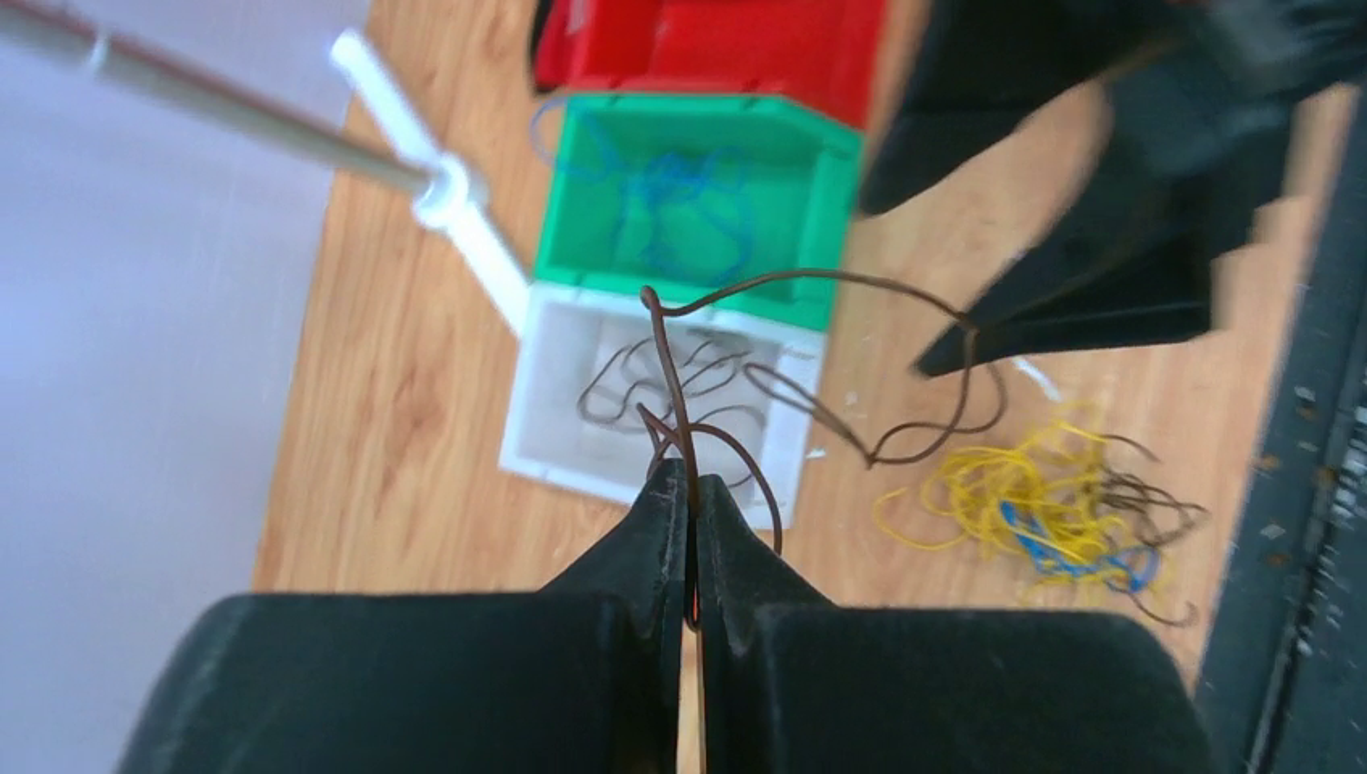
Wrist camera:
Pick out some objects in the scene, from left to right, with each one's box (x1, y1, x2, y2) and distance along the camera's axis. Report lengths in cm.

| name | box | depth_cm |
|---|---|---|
| white box | [500, 282, 825, 529] | 47.2 |
| blue string | [529, 98, 754, 285] | 48.8 |
| green box | [535, 94, 861, 331] | 48.7 |
| red box | [535, 0, 883, 129] | 45.5 |
| blue string | [1001, 503, 1161, 593] | 37.8 |

